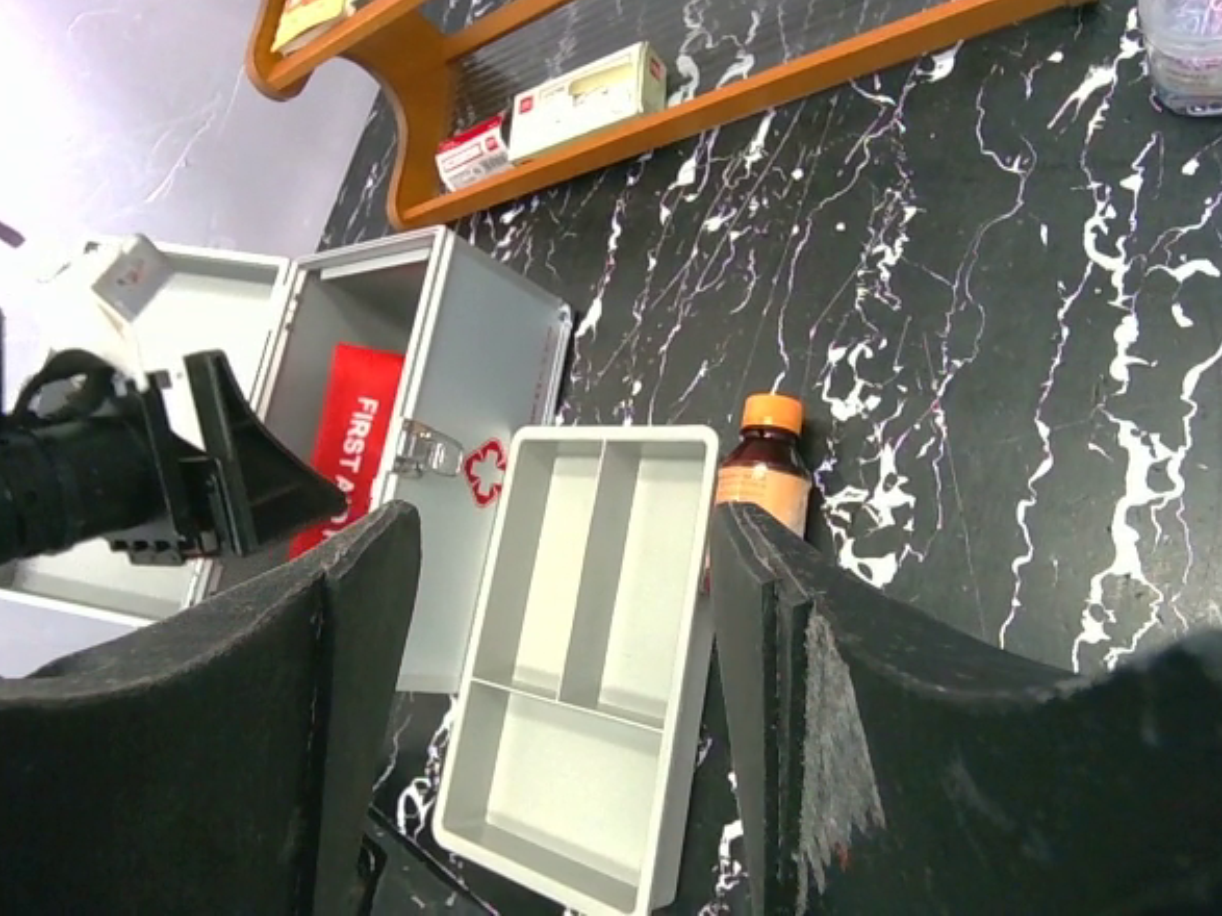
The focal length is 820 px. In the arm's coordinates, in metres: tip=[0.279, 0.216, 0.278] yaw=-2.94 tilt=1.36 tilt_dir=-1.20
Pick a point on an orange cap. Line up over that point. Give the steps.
Orange cap: pixel (765, 411)
Spot straight below the gripper: (969, 664)
Error right in the image ≈ -0.062 m
Error up in the image ≈ 0.121 m
Image right, in the arm's axes = (cos(yaw), sin(yaw)) = (cos(-2.94), sin(-2.94)) = (-0.980, -0.200)
Image up, in the arm's axes = (-sin(yaw), cos(yaw)) = (0.200, -0.980)
Move = error right · image right + error up · image up = -0.062 · (-0.980, -0.200) + 0.121 · (0.200, -0.980) = (0.085, -0.106) m
Goal = tip + move = (0.279, 0.216) + (0.085, -0.106) = (0.364, 0.110) m
Length of the move = √(0.085² + (-0.106)²) = 0.136 m
Lined up to begin with (within 0.02 m)? 0.136 ≥ 0.02, so no
